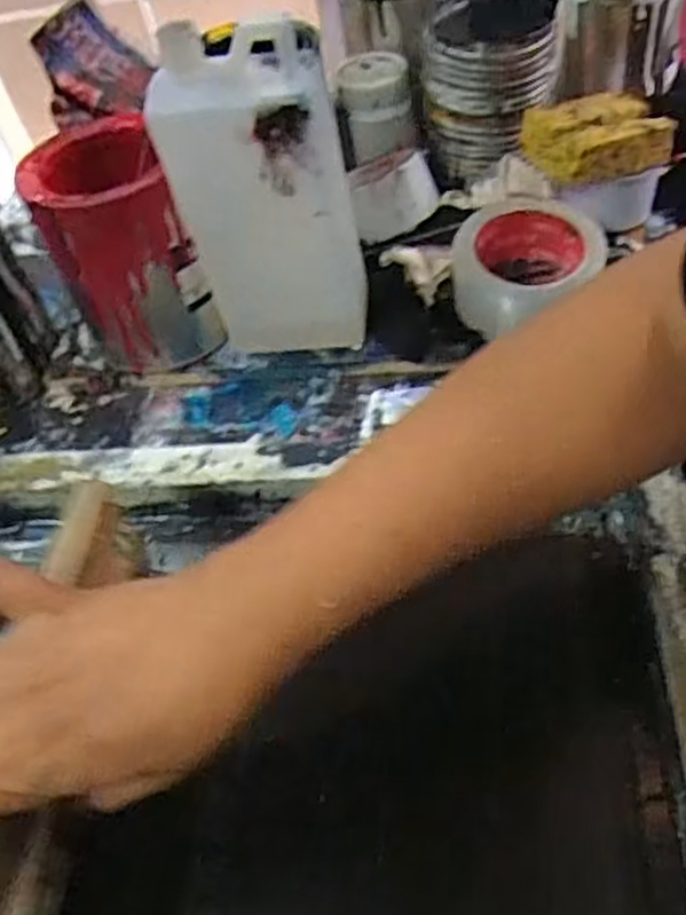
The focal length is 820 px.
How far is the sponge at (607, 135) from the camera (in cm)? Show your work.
Endpoints: (520, 151), (675, 125)
Real span ≈ 11.7 cm
Span in pixels = √((675 - 520)² + (151 - 125)²) = 157 px
Depth = focal length × real span / span in pixels = 820 × 11.7 / 157 = 61.1 cm
